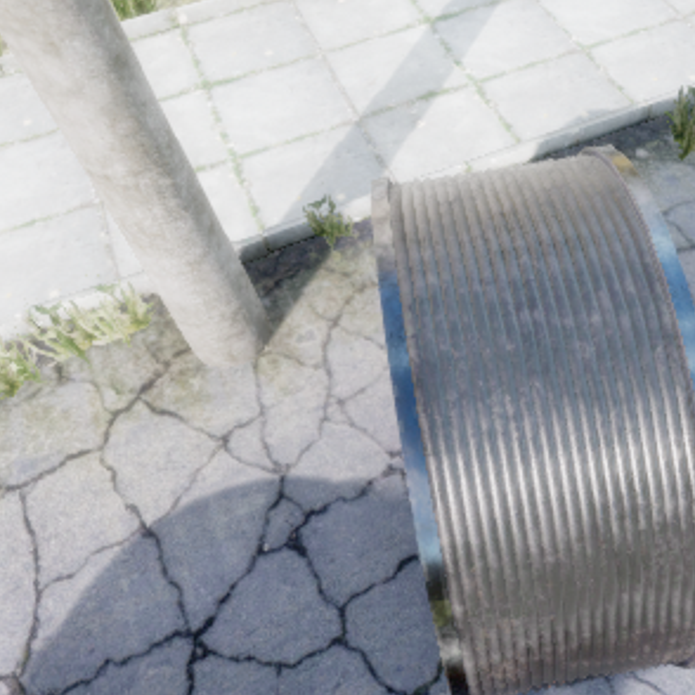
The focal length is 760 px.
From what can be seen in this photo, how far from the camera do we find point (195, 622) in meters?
3.99

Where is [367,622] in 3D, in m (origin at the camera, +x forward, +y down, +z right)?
(3.78, 1.35, 0.13)

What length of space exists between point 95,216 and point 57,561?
2.61 metres

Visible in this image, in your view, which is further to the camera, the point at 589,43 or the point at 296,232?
the point at 589,43

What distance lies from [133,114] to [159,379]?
188 centimetres

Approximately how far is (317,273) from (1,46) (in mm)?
4267

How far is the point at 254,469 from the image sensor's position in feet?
14.5

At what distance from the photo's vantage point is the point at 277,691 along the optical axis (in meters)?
3.70

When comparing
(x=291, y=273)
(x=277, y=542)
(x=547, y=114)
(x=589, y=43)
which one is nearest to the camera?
(x=277, y=542)

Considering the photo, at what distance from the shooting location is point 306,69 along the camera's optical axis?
6.59 metres

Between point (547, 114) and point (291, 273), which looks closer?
point (291, 273)

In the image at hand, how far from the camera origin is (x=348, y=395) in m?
4.58

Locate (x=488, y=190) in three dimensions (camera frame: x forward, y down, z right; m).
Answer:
(2.54, -0.54, 0.49)

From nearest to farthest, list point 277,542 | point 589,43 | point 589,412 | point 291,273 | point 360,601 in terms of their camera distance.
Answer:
1. point 589,412
2. point 360,601
3. point 277,542
4. point 291,273
5. point 589,43

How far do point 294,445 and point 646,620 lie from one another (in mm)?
2563

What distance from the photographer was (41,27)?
3.11 metres

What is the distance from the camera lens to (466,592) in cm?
216

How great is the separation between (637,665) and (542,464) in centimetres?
98

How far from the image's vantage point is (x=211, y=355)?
4.80 metres

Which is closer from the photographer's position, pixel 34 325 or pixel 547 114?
pixel 34 325

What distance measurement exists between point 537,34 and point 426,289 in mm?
5029

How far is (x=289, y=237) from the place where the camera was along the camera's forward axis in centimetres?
534

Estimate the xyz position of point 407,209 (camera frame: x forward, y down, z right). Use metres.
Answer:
(2.52, -0.46, 0.21)
